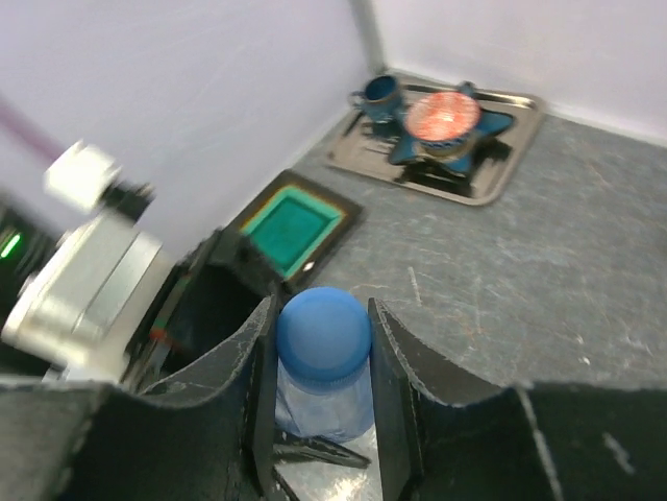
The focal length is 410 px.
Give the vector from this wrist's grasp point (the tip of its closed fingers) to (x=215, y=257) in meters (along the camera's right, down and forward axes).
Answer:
(-0.054, -0.018, 0.048)

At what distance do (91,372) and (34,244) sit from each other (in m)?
0.075

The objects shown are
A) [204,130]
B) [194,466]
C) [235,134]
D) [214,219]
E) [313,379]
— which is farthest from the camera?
[214,219]

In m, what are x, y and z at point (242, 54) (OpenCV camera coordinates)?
(-0.159, -0.350, 0.723)

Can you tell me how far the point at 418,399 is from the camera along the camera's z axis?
0.220 ft

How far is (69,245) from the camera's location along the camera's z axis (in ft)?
0.445

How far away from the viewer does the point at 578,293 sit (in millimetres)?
519

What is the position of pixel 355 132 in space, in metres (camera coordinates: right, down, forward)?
(0.050, -0.242, 0.830)

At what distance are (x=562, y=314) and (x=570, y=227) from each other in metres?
0.137

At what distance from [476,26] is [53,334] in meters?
0.786

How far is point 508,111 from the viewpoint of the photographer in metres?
0.723

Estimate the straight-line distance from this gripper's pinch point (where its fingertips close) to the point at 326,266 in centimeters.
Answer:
52.2

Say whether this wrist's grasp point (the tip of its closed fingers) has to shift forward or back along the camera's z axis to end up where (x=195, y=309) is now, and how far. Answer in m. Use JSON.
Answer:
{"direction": "forward", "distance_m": 0.044}

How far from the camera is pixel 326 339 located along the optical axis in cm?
13.0

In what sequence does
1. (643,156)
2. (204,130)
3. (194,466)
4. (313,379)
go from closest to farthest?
1. (194,466)
2. (313,379)
3. (643,156)
4. (204,130)

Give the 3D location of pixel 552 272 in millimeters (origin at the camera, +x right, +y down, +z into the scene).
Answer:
(298, 29, 545)

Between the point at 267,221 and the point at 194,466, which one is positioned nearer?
the point at 194,466

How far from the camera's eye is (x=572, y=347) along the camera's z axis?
0.489m

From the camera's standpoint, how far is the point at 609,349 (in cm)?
47.5

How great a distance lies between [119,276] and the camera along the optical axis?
0.142 meters

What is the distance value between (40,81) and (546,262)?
73.2 cm

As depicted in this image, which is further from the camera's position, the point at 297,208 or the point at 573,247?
the point at 297,208

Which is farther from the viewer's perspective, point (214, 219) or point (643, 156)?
point (214, 219)

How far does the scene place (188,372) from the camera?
0.084 meters

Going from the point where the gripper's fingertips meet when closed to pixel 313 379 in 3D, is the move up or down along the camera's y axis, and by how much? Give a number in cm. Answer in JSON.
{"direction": "down", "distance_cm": 1.9}

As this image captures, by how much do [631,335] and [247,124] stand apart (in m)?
0.703

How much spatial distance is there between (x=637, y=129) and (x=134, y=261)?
74.6cm
